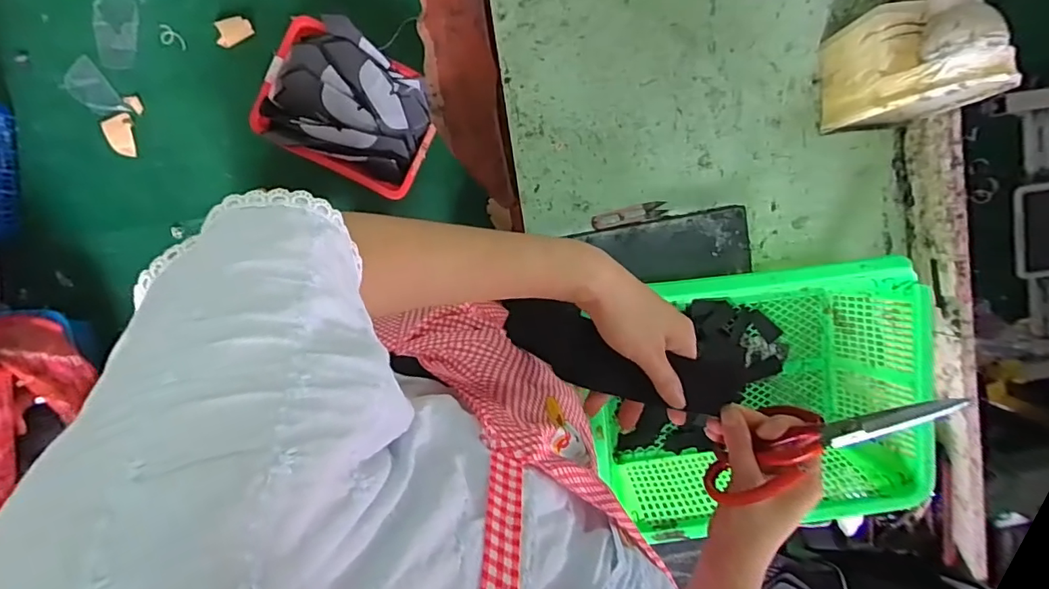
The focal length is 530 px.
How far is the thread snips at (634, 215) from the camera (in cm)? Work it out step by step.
Opposite edges: (591, 226), (667, 210)
Actual size across the line of sight ~ 10.4 cm
Size in the image = sqrt((667 - 591)**2 + (226 - 210)**2) = 78 px
Distance = focal length * actual size / size in the image = 530 * 10.4 / 78 = 70.7 cm
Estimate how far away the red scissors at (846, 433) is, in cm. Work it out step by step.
Opposite edges: (721, 505), (951, 398)
Actual size across the line of sight ~ 18.6 cm
Size in the image = sqrt((951 - 721)**2 + (505 - 398)**2) = 254 px
Distance = focal length * actual size / size in the image = 530 * 18.6 / 254 = 38.8 cm
